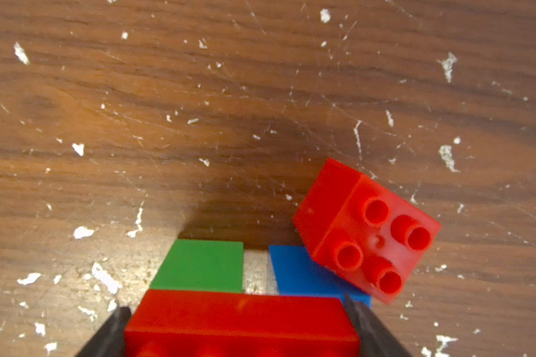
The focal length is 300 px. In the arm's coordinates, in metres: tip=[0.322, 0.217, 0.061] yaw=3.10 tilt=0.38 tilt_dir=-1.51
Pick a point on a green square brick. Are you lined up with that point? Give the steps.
Green square brick: at (203, 266)
Going straight down, the gripper lands at: (232, 324)
Error right in the image ≈ -0.011 m
Error up in the image ≈ 0.009 m
Image right, in the arm's axes = (cos(yaw), sin(yaw)) = (cos(3.10), sin(3.10)) = (-0.999, 0.042)
Image up, in the arm's axes = (-sin(yaw), cos(yaw)) = (-0.042, -0.999)
Move = error right × image right + error up × image up = -0.011 × (-0.999, 0.042) + 0.009 × (-0.042, -0.999) = (0.011, -0.009) m
Goal = tip + move = (0.322, 0.217) + (0.011, -0.009) = (0.333, 0.208) m
Distance to move = √(0.011² + (-0.009)²) = 0.014 m
Lined up (within 0.02 m)? 0.014 < 0.02, so yes
